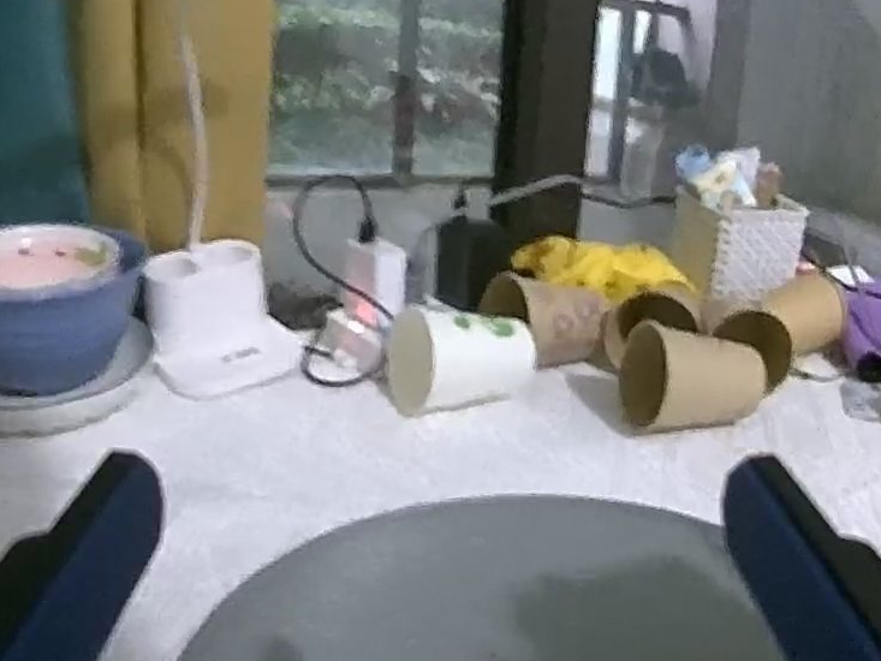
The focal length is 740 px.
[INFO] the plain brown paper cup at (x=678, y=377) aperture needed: 5.9 centimetres
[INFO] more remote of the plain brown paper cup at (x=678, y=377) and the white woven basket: the white woven basket
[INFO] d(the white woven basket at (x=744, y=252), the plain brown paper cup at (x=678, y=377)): 21.3 centimetres
